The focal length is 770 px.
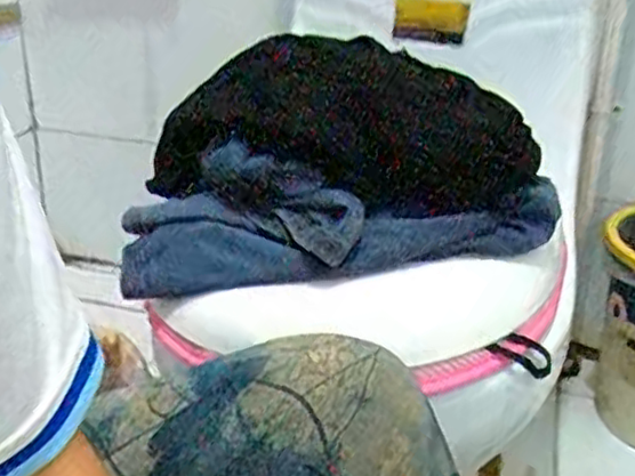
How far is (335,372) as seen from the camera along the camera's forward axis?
1.251 feet

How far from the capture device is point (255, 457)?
0.362m

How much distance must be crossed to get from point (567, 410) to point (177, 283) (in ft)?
2.581

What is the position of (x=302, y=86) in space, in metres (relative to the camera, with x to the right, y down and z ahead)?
(-0.011, -0.111, 0.563)

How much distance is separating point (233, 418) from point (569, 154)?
62.1 centimetres

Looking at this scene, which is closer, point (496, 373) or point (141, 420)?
point (141, 420)

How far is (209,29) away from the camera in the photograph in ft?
3.861

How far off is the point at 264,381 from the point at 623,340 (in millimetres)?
754

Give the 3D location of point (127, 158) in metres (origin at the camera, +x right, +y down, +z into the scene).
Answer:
(-0.314, -0.132, 1.274)

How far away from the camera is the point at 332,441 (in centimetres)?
36.6

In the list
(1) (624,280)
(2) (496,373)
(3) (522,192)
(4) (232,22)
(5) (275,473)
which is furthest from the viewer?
(4) (232,22)

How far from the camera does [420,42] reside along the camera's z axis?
2.796 feet

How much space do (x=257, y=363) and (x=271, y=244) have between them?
0.148 m

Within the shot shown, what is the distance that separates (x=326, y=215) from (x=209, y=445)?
8.19 inches

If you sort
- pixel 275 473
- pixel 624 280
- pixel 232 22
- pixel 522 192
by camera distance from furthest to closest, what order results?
1. pixel 232 22
2. pixel 624 280
3. pixel 522 192
4. pixel 275 473

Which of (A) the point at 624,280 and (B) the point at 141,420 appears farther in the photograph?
(A) the point at 624,280

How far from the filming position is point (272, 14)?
109.4 centimetres

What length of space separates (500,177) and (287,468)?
286 mm

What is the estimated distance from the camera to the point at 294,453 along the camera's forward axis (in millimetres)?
363

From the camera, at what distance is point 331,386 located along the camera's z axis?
0.374 metres

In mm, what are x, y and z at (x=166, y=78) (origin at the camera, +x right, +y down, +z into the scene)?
(-243, -256, 1238)

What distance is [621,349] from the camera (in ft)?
3.314

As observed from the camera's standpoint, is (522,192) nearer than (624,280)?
Yes
